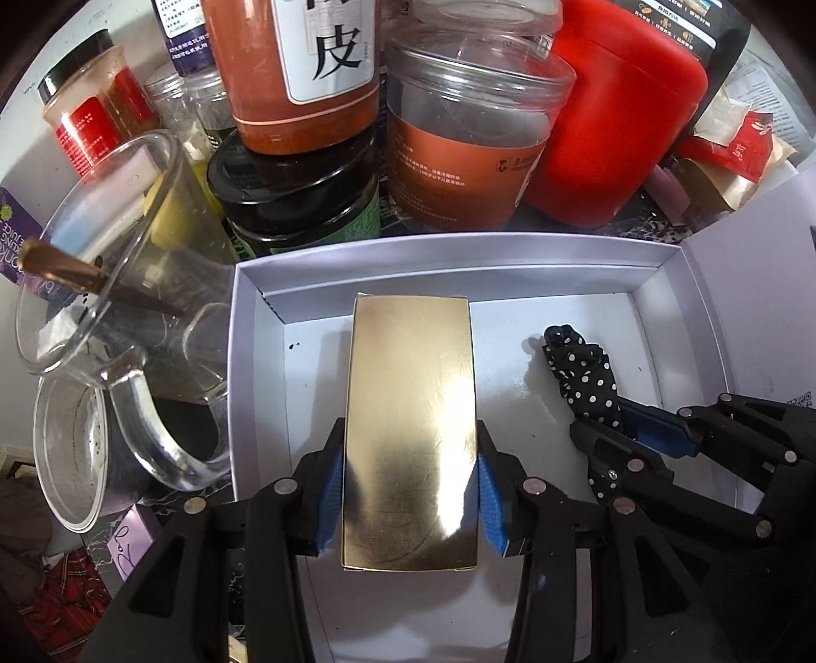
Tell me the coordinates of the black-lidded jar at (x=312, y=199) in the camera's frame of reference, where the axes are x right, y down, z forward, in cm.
(-3.4, -5.3, 10.1)
